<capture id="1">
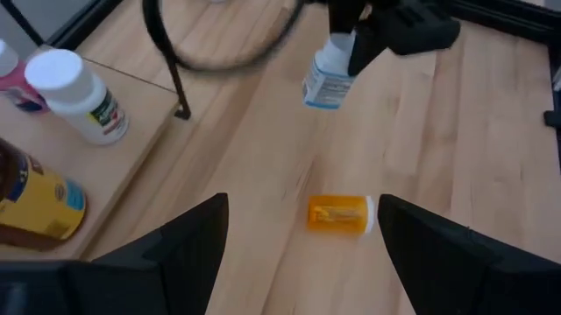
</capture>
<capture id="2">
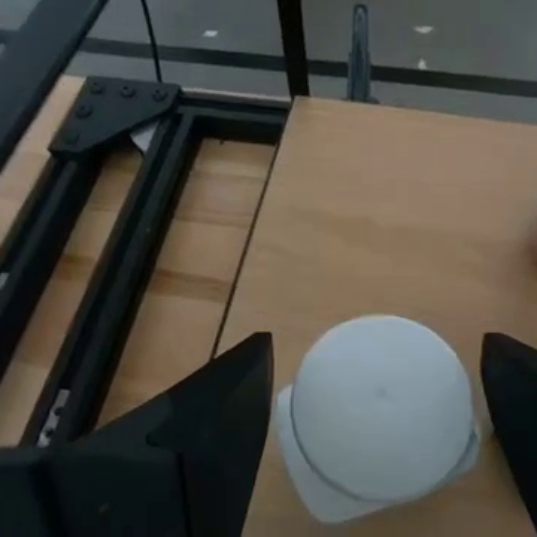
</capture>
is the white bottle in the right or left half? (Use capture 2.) right
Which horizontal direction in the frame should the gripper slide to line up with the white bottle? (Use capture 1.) left
